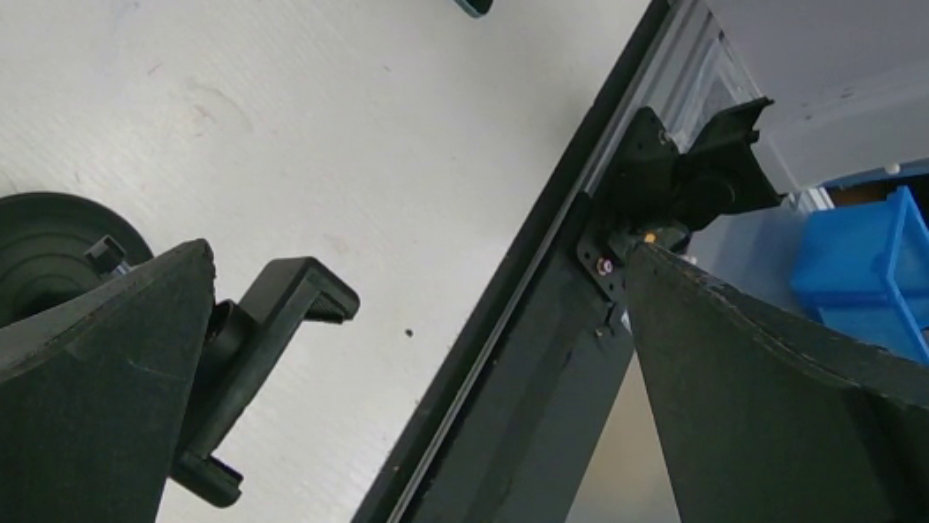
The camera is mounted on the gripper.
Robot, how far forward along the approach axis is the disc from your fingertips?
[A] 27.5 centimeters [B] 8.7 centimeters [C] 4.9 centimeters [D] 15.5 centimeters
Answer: [B]
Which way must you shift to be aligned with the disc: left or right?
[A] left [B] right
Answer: [A]
